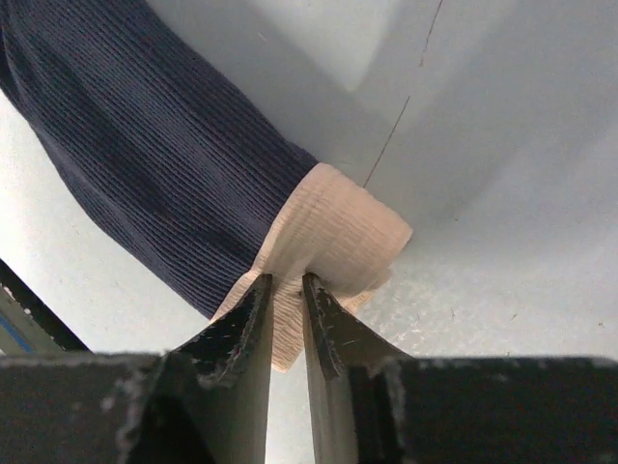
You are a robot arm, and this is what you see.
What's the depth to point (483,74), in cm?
approx. 10.7 cm
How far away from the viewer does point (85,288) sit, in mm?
approx. 270 mm
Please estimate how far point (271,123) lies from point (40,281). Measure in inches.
approx. 10.3 in
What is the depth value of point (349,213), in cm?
approx. 13.4 cm
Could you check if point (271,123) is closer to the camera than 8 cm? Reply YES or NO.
NO
